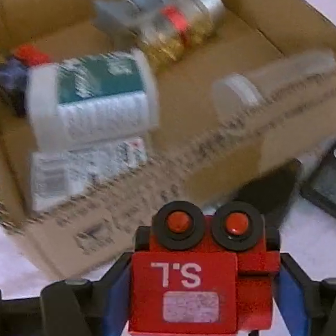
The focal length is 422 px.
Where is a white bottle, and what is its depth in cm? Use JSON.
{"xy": [90, 99], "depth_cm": 24.9}
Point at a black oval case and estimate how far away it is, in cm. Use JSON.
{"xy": [268, 193], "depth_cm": 27.8}
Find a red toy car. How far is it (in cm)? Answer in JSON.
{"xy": [204, 286], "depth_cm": 12.9}
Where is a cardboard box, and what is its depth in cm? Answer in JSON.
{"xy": [268, 116], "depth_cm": 23.9}
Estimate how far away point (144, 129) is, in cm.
27.1
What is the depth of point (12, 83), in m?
0.291
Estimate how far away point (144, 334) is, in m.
0.125
